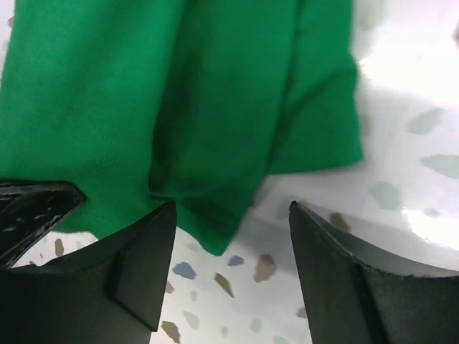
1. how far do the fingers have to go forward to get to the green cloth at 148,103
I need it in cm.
1.0 centimetres
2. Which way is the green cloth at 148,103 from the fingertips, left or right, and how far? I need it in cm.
left by 3.2 centimetres
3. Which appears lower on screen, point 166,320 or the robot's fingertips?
point 166,320
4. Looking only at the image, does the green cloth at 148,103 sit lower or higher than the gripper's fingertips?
higher
